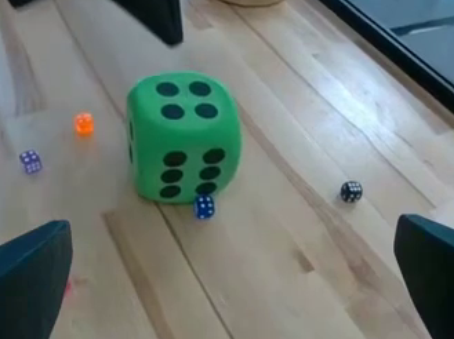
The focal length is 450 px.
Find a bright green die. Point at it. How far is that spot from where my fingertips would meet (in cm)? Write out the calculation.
Where the fingertips would meet: pixel (245, 244), depth ≈ 10.9 cm
Bright green die: pixel (184, 126), depth ≈ 31.5 cm
Ahead = object depth - fingertip depth = 31.5 - 10.9 = 20.6 cm
Right of the fingertips ≈ -2.3 cm
Down from the fingertips ≈ -4.8 cm
Total distance = √(ahead² + right² + down²) = √(20.6² + (-2.3)² + (-4.8)²) = 21.3 cm
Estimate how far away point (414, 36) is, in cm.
247.3
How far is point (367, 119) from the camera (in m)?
0.475
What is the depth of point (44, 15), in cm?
51.8
